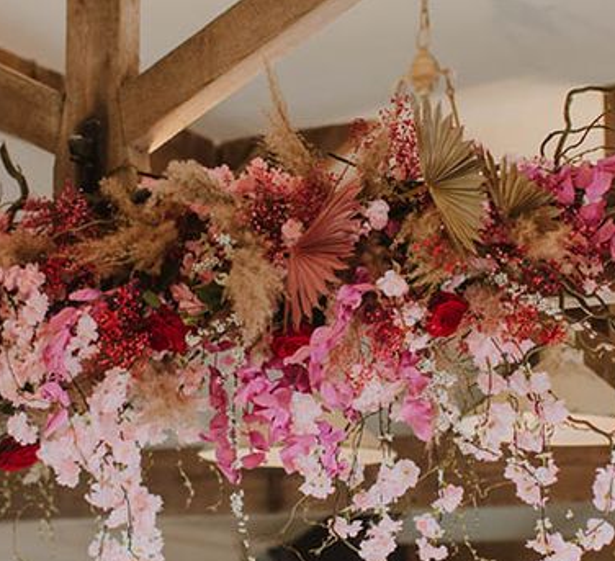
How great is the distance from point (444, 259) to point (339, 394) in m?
0.31

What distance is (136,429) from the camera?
11.2 feet

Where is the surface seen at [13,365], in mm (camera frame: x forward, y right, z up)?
(3307, -502, -145)

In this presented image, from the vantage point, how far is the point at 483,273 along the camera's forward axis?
10.5 ft

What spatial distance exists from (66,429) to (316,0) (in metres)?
1.18

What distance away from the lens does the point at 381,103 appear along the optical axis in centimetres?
653

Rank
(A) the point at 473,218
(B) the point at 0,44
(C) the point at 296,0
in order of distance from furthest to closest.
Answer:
(B) the point at 0,44, (C) the point at 296,0, (A) the point at 473,218

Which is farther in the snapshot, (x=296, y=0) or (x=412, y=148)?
(x=296, y=0)

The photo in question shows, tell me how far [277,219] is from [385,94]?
3.25 meters

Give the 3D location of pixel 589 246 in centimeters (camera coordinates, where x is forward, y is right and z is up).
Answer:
(321, 47, 6)

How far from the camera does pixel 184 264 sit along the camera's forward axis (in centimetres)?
334

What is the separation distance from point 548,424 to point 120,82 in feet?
4.39

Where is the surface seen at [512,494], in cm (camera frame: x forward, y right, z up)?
(809, 87, -91)

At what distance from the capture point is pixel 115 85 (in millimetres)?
4113

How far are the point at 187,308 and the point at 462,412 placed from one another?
1.90ft

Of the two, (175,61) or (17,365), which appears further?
(175,61)

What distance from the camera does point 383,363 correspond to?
10.6 feet

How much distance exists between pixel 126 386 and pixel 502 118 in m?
3.54

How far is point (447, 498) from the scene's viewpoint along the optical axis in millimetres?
3328

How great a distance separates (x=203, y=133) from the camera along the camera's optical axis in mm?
6694

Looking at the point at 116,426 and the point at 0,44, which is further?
the point at 0,44

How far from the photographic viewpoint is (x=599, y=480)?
128 inches

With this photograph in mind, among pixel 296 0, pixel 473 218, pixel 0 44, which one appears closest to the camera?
pixel 473 218
